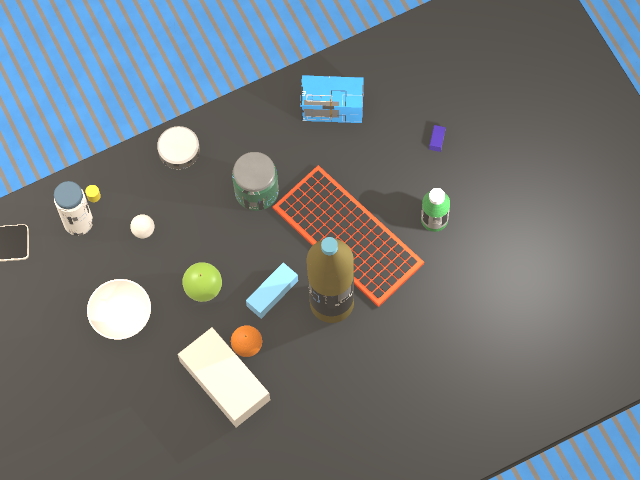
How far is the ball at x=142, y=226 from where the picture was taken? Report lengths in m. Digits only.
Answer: 3.66
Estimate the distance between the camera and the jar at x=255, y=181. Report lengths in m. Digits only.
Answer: 3.63
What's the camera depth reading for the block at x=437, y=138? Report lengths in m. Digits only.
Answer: 3.74
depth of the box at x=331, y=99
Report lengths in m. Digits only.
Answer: 3.72
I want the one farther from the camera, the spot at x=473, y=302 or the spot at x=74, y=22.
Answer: spot at x=74, y=22
